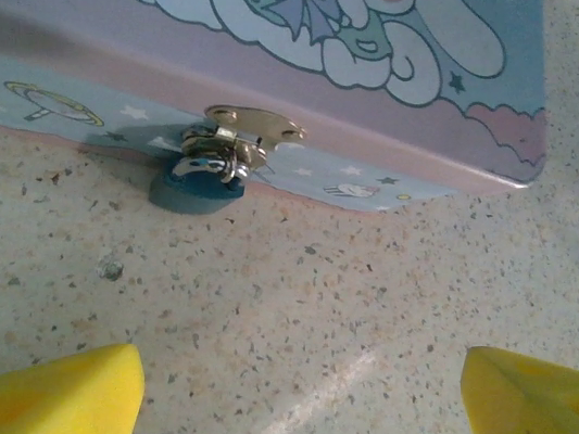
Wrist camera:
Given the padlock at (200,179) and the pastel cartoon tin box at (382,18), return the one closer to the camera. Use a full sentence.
In this photo, of the padlock at (200,179) and the pastel cartoon tin box at (382,18), the one closer to the camera is the pastel cartoon tin box.

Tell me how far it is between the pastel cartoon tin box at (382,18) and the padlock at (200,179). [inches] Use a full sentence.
The padlock at (200,179) lies at a distance from the pastel cartoon tin box at (382,18) of about 2.5 in.

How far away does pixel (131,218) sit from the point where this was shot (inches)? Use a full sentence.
From the viewpoint of this photo, pixel (131,218) is 5.5 in away.

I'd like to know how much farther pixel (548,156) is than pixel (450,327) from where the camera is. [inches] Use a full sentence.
Measured from the camera, pixel (548,156) sits behind pixel (450,327) by 2.1 in.

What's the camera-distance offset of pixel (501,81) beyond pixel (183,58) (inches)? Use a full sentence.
Pixel (501,81) sits deeper in the scene than pixel (183,58), by 1.6 in.

